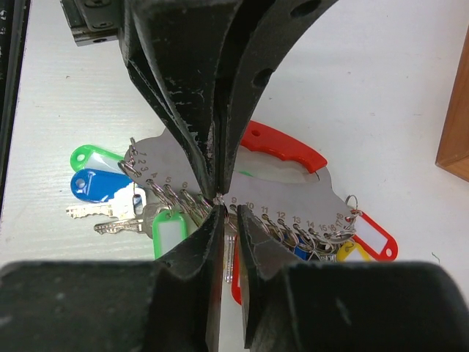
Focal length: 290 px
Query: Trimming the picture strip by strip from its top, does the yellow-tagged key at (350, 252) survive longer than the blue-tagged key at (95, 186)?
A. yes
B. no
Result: A. yes
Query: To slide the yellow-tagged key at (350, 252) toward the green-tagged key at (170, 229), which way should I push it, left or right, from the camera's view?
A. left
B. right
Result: A. left
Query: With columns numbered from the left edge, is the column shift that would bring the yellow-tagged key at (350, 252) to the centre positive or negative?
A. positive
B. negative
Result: B. negative
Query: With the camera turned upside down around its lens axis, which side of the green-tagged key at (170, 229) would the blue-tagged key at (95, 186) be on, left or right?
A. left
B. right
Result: B. right
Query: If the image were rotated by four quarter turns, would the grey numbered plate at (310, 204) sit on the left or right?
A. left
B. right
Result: B. right
